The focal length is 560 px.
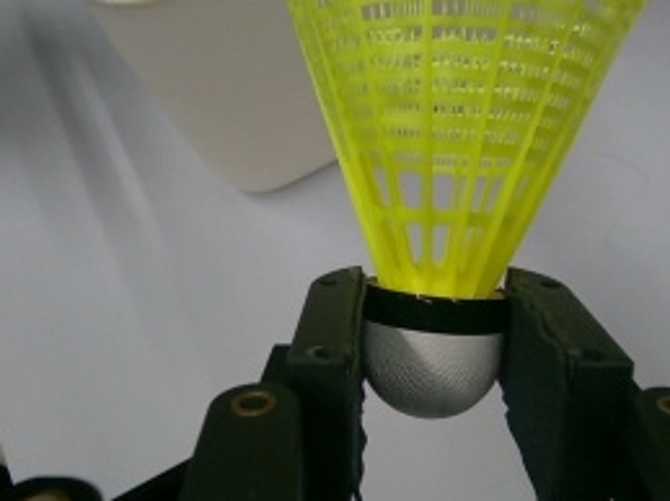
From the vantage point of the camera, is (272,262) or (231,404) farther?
(272,262)

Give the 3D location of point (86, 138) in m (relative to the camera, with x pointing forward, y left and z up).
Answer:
(0.360, 0.152, 0.069)

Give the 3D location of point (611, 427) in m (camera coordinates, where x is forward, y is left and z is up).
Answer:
(0.070, -0.036, -0.023)

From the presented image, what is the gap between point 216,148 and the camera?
0.270m

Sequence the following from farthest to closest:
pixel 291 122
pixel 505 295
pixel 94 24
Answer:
pixel 94 24 > pixel 291 122 > pixel 505 295

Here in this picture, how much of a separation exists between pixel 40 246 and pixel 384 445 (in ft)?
0.739

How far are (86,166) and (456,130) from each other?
323mm

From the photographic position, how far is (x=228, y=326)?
0.970 feet

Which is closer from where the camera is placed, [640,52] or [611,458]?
[611,458]

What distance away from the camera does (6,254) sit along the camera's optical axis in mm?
335

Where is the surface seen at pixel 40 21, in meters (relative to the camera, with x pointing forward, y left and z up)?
(0.405, 0.201, 0.157)

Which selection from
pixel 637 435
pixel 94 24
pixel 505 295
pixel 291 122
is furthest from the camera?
pixel 94 24

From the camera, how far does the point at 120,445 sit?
28.1 centimetres

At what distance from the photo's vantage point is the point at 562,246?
0.930 ft

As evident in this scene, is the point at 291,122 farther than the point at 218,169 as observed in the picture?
No

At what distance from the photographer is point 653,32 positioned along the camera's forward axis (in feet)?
1.077

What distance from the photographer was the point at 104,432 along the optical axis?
28.5 cm

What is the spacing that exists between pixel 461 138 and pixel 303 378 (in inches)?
1.51

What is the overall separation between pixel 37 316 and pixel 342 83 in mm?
292

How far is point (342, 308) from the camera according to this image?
0.087m

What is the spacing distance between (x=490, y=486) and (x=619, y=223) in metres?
0.150

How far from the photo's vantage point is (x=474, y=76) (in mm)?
73

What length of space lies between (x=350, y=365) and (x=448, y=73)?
0.040 meters
